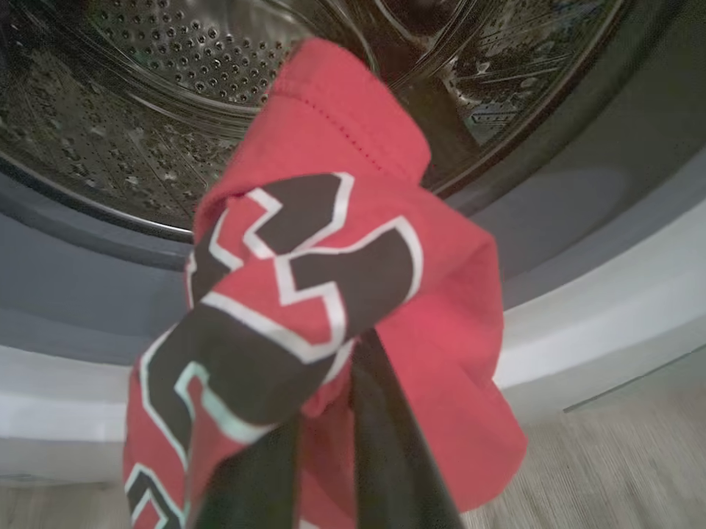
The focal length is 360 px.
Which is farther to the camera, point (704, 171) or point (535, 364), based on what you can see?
point (535, 364)

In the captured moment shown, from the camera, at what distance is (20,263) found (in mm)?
160

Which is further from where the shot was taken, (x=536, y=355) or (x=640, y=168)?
(x=536, y=355)

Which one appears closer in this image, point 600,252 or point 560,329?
point 600,252

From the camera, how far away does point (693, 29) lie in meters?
0.111

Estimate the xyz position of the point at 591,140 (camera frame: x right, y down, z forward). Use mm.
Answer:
(99, -52, 152)

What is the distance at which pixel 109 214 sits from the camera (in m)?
0.219

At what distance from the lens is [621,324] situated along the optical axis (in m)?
0.216

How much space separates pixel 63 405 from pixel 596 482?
657mm

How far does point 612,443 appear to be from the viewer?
574 millimetres

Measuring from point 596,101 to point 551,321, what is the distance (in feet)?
0.403

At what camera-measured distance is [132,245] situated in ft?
0.714

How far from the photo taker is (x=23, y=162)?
0.183 metres

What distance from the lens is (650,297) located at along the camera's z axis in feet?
0.658

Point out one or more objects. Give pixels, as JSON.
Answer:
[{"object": "clothes", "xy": [338, 264]}]

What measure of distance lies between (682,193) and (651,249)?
0.147 ft

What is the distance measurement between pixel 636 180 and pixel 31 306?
0.846 feet

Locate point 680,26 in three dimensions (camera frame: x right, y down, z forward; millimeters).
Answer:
(106, -77, 114)
